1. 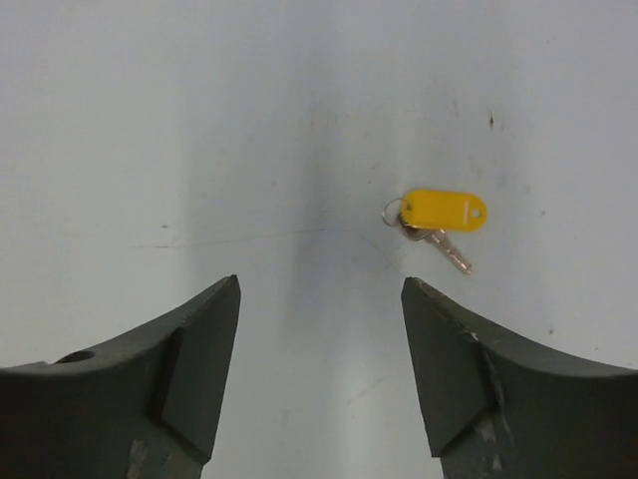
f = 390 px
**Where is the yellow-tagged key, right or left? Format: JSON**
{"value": "right"}

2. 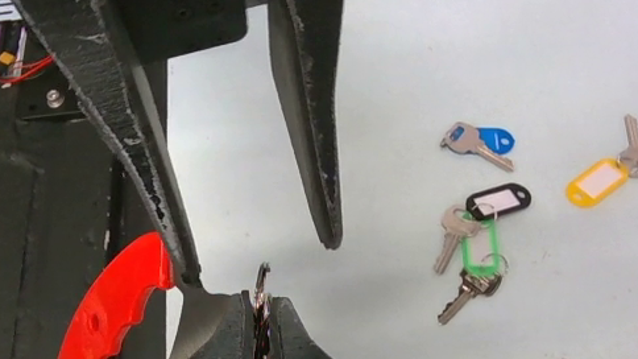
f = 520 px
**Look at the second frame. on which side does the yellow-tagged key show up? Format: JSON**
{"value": "right"}

